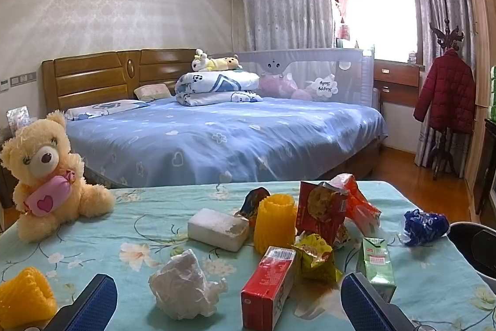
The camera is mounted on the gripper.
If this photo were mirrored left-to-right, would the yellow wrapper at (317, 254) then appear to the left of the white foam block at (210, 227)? Yes.
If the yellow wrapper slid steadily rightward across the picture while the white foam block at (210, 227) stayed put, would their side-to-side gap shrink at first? No.
